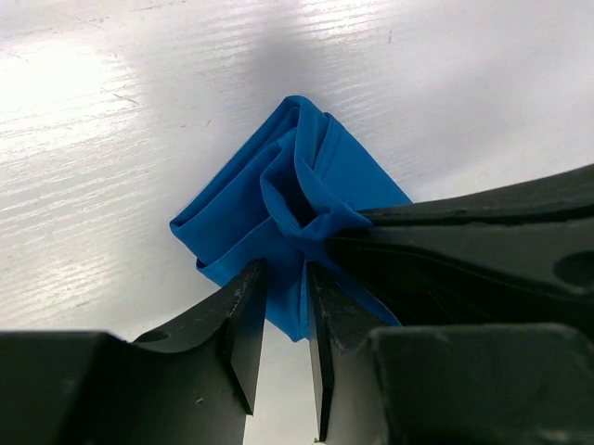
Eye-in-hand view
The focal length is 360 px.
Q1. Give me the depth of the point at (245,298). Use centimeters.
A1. 9.9 centimeters

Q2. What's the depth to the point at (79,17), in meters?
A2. 0.123 meters

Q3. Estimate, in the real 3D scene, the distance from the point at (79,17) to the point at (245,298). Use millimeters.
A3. 113 millimeters

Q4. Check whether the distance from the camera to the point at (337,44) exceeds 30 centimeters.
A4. no

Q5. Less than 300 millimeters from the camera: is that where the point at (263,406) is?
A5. yes

